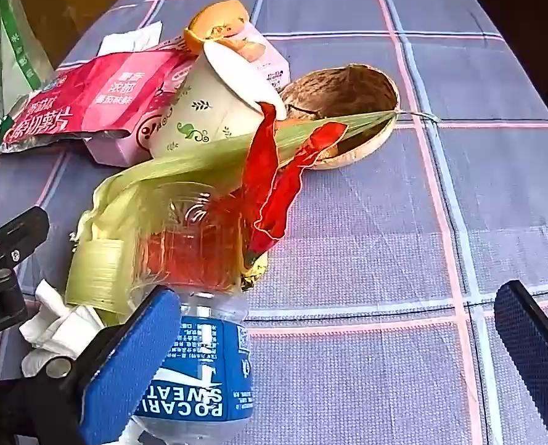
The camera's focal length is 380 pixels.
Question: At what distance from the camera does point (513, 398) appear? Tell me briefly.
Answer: 158 millimetres.

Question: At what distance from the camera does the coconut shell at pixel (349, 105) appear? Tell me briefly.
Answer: 280 millimetres.

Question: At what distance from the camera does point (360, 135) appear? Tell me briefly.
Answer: 229 millimetres.

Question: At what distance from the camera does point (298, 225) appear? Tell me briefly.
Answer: 243 millimetres.

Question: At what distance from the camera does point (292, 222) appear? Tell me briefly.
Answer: 244 millimetres.

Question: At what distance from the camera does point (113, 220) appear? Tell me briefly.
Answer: 207 millimetres.

